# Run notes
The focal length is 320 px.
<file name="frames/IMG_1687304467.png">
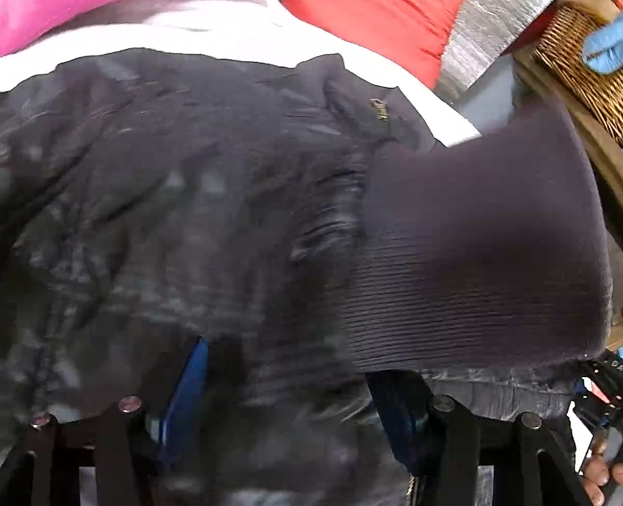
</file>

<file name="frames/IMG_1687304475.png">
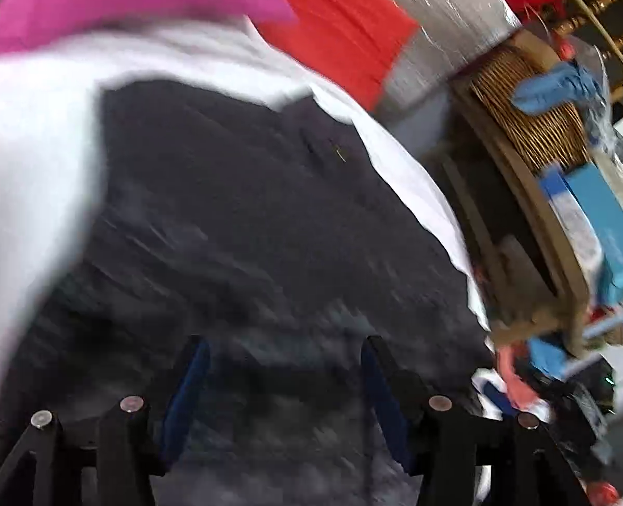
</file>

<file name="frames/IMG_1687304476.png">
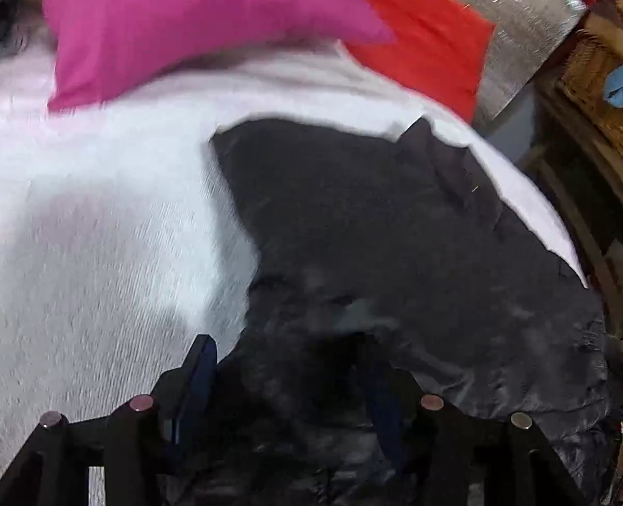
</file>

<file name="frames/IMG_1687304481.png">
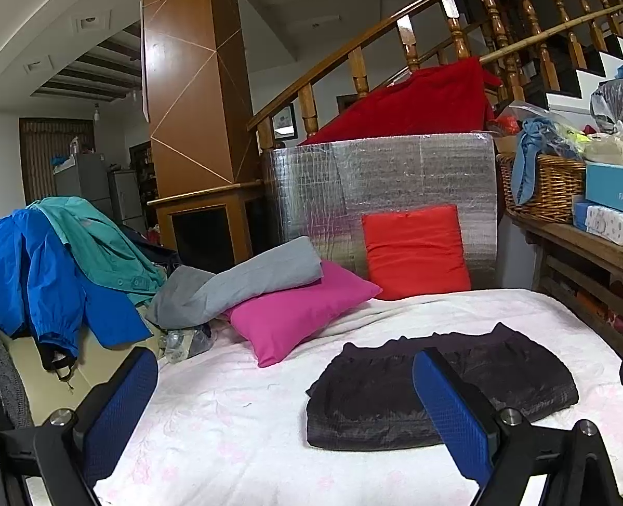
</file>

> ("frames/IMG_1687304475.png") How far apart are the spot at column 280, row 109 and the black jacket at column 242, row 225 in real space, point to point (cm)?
19.9 cm
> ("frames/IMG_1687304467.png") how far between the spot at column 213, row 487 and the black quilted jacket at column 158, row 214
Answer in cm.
11.5 cm
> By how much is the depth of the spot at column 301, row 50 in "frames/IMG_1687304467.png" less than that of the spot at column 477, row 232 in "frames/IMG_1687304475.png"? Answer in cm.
58.9 cm
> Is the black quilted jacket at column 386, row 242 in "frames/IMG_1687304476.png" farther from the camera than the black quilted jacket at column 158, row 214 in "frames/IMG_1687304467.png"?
yes
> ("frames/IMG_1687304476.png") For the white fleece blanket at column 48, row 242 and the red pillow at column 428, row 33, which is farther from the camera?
the red pillow
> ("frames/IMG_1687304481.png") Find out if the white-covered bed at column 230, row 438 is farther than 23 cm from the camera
yes
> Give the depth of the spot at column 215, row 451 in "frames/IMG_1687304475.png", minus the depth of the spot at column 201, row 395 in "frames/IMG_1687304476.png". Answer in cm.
5.7 cm
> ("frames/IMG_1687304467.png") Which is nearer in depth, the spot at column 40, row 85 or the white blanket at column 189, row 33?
the spot at column 40, row 85
